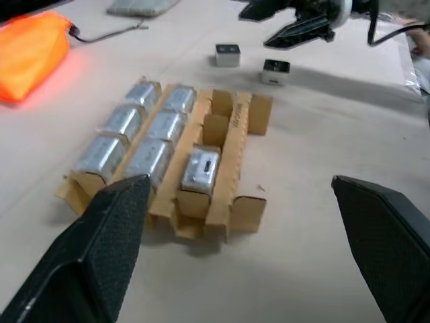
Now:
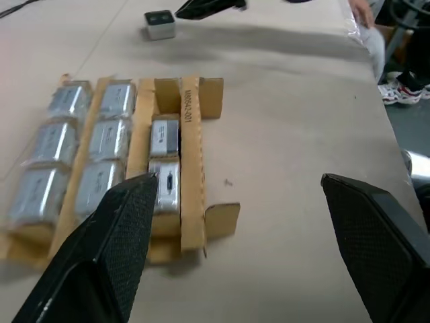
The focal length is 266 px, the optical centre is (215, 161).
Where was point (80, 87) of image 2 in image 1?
[153, 86]
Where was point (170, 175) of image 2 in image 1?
[209, 160]
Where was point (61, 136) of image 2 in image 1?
[129, 117]
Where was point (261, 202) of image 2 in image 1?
[289, 210]
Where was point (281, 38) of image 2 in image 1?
[336, 79]
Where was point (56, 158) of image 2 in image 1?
[121, 131]
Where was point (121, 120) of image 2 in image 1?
[178, 114]
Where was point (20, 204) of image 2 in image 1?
[86, 158]
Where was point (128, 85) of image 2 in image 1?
[190, 90]
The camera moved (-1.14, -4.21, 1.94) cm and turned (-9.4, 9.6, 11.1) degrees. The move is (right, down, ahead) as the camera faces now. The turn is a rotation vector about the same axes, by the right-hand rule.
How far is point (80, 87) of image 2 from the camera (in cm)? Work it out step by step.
In image 1: (153, 86)
Lens distortion: small
With the camera's turn undone = (153, 86) rotated by (9.4, -9.6, -11.1) degrees = (78, 50)
Shift in y = 50 - 87 = -37 px
Pixels from centre = 50 - 161 = -111 px
Depth = (focal length * move down - pixels from centre * move ahead) / shift = (266 * (-4.21) - (-111) * 1.94) / (-37) = (-1119.86 - (-215.34)) / (-37) = -904.52 / (-37) = 24.4 cm
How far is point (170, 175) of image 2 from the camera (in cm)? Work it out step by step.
In image 1: (209, 160)
Lens distortion: small
With the camera's turn undone = (209, 160) rotated by (9.4, -9.6, -11.1) degrees = (159, 121)
Shift in y = 121 - 175 = -54 px
Pixels from centre = 121 - 161 = -40 px
Depth = (focal length * move down - pixels from centre * move ahead) / shift = (266 * (-4.21) - (-40) * 1.94) / (-54) = (-1119.86 - (-77.6)) / (-54) = -1042.26 / (-54) = 19.3 cm
